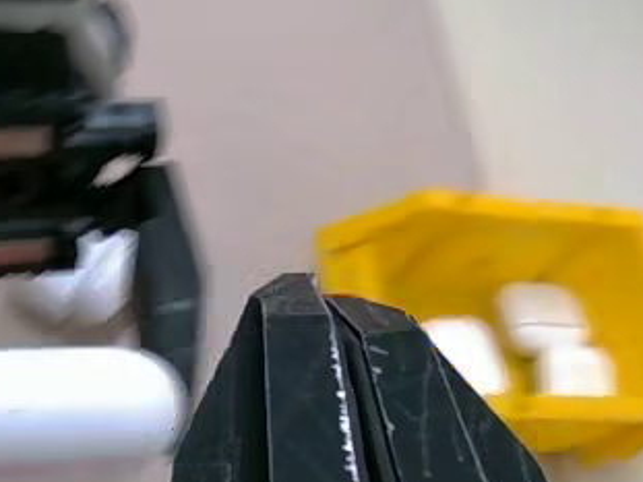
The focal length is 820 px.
> How far does the camera sit from the point at (546, 228)? Roughly is fine. Say it as you would aloud.
Sixteen inches
> Estimate, in the real 3D scene, the distance from the point at (503, 319) to the point at (125, 431). Roughly is fine. Say it as you would aloud.
Fourteen inches
> From the camera's point of view, which is nearer: the point at (222, 449) or the point at (451, 149)?
The point at (222, 449)
> Seen from the camera, which is farther off, the point at (125, 431) or the point at (331, 394)?
The point at (125, 431)
> the depth at the point at (44, 25)? Roughly is fine. Say it as you would aloud.
Seven inches
> How far does the point at (546, 228) sit from the point at (44, 25)? Roughly is fine. Say it as you would aloud.
Twelve inches
> What's the distance to the point at (503, 319) from the camera position? Roughly is fine. Say it as you would aloud.
Eighteen inches
